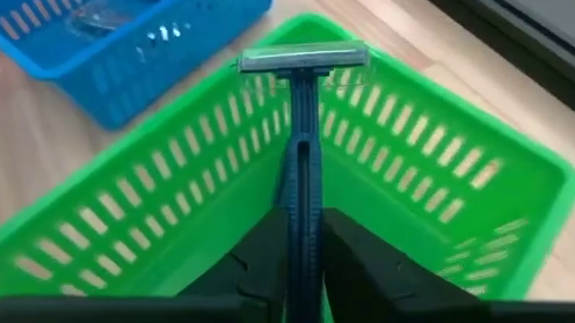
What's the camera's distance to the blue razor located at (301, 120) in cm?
11.5
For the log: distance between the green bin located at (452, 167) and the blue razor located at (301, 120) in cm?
6.6
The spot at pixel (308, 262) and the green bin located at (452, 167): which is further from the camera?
green bin located at (452, 167)
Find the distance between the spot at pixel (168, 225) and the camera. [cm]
14.7
